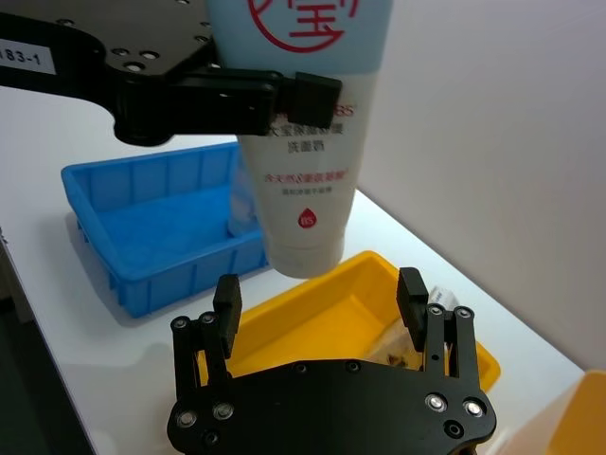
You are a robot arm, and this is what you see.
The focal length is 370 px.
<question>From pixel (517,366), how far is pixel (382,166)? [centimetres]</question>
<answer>33.9 centimetres</answer>
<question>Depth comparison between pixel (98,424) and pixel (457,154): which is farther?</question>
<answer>Pixel (457,154)</answer>
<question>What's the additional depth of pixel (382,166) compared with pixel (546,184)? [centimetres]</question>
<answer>16.2 centimetres</answer>
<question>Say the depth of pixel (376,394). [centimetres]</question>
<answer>10.6 centimetres</answer>
